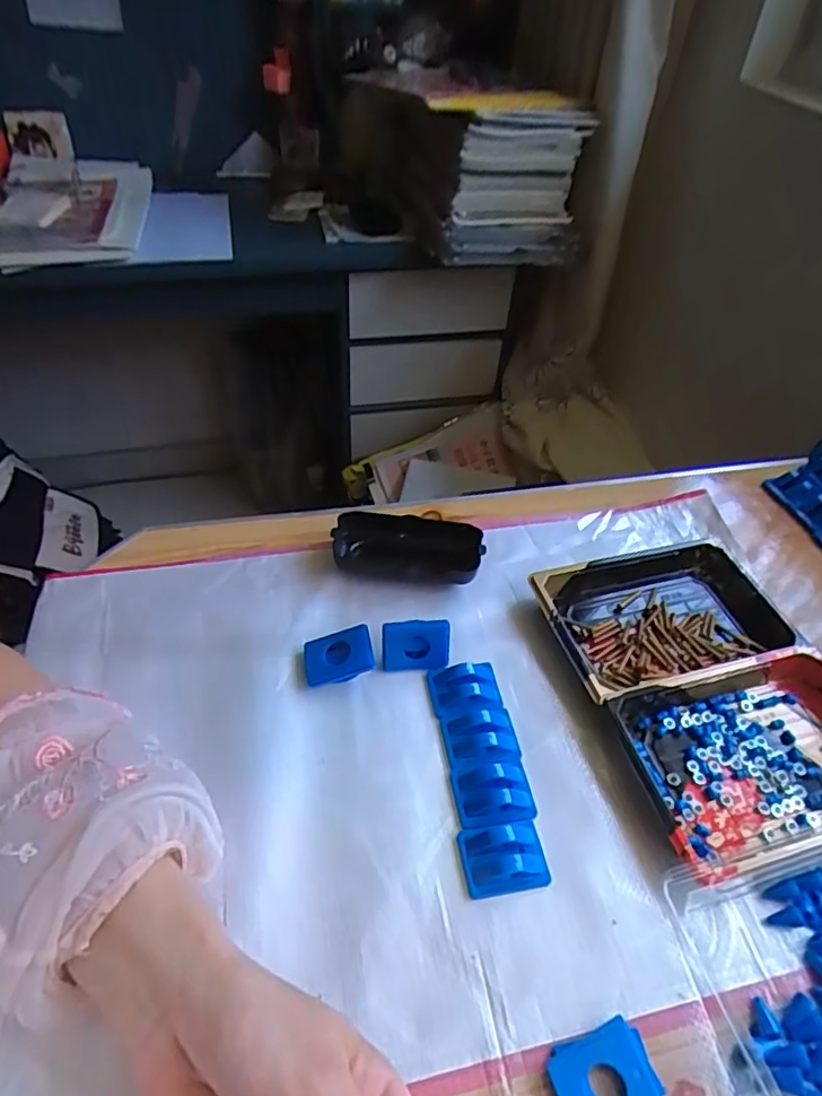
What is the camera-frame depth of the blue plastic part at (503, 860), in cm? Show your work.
Edge pixels: (461, 868), (544, 853)
Actual span parallel to the image plane ≈ 4.4 cm
Apparent span = √((544 − 461)² + (868 − 853)²) = 84 px
Focal length ≈ 640 px
Distance = focal length × actual span / apparent span = 640 × 4.4 / 84 = 33.5 cm
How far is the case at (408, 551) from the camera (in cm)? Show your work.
Edge pixels: (331, 533), (485, 553)
Actual span parallel to the image plane ≈ 11.7 cm
Apparent span = √((485 − 331)² + (553 − 533)²) = 155 px
Distance = focal length × actual span / apparent span = 640 × 11.7 / 155 = 48.3 cm
